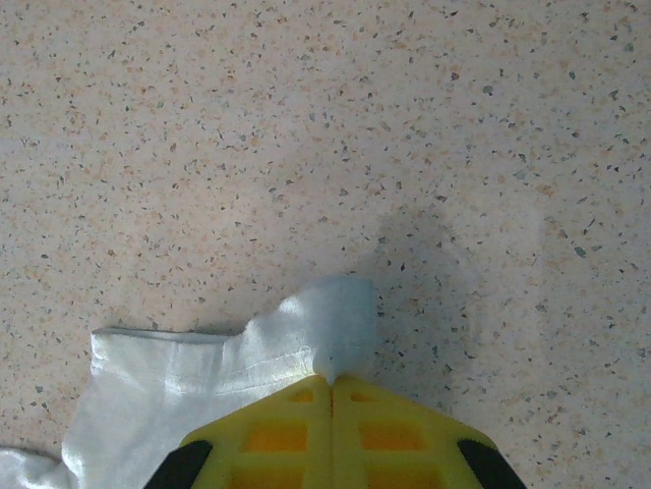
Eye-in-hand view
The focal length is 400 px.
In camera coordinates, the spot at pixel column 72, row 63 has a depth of 196 mm.
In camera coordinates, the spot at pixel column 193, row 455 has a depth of 60 mm.
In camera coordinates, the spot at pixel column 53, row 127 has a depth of 200 mm.
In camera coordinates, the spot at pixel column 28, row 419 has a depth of 209 mm.
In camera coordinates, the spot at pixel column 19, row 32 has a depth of 201 mm.
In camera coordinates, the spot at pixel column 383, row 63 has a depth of 167 mm.
